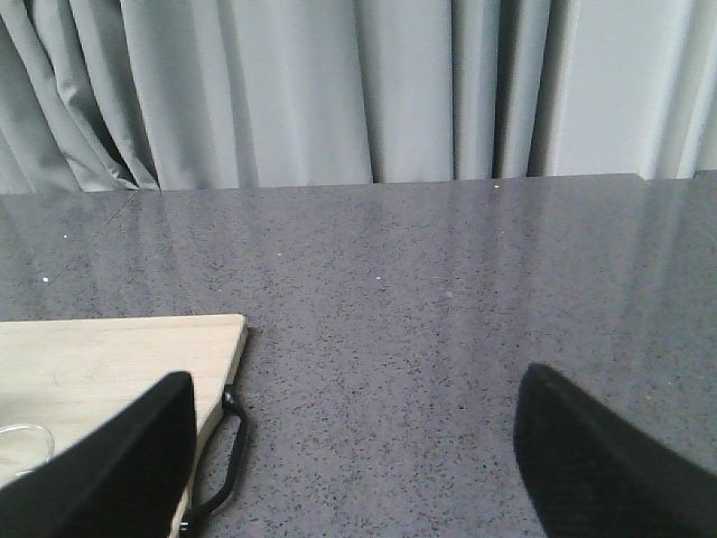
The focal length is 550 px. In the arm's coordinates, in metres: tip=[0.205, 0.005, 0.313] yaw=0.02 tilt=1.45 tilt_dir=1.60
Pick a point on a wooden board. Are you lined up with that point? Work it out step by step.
Wooden board: pixel (73, 372)
Spot straight below the gripper: below the image
Offset right in the image ≈ -0.225 m
Offset up in the image ≈ 0.238 m
Image right, in the arm's axes = (cos(yaw), sin(yaw)) = (cos(0.02), sin(0.02)) = (1.000, 0.020)
Image up, in the arm's axes = (-sin(yaw), cos(yaw)) = (-0.020, 1.000)
Move = offset right × image right + offset up × image up = -0.225 × (1.000, 0.020) + 0.238 × (-0.020, 1.000) = (-0.230, 0.233) m
Goal = tip + move = (0.205, 0.005) + (-0.230, 0.233) = (-0.025, 0.238) m
Length of the move = √((-0.230)² + 0.233²) = 0.327 m
Lined up (within 0.02 m)? 0.327 ≥ 0.02, so no
